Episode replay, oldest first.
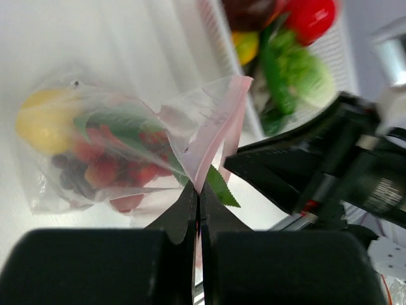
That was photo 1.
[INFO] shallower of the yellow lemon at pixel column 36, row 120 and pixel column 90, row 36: The yellow lemon at pixel column 36, row 120.
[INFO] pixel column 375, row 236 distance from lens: 484 mm.
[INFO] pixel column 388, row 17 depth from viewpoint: 590 mm.
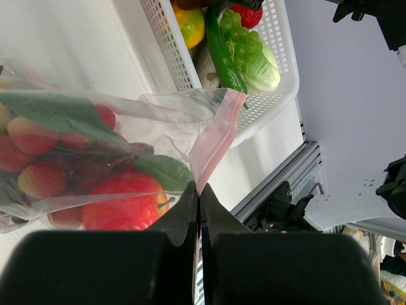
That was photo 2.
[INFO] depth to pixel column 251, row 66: 438 mm.
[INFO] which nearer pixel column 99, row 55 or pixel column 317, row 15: Pixel column 99, row 55.
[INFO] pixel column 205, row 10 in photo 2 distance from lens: 371 mm.
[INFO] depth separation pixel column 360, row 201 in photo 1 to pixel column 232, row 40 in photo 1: 205 mm.
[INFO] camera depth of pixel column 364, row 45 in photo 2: 595 mm.
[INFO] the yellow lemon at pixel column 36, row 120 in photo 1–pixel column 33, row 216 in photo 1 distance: 148 mm.
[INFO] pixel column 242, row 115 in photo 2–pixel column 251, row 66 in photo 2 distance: 89 mm.
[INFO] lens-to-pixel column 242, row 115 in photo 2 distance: 457 mm.
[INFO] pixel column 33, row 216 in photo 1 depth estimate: 364 mm.
